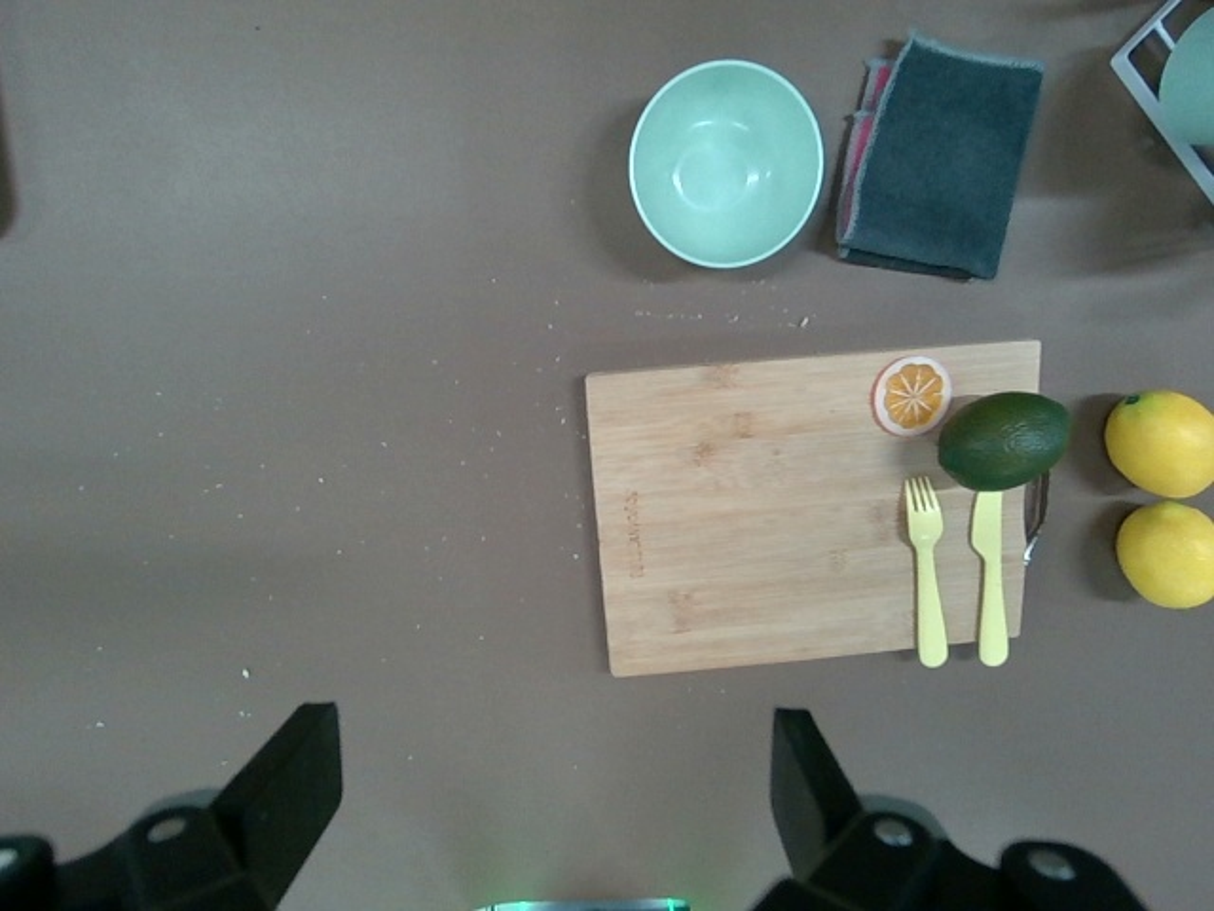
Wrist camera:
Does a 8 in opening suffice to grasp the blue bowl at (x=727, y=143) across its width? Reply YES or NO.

YES

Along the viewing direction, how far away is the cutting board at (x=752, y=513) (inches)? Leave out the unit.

21.4

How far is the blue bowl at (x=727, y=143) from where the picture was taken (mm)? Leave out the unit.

479

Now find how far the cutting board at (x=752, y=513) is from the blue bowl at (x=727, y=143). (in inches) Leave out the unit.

10.1

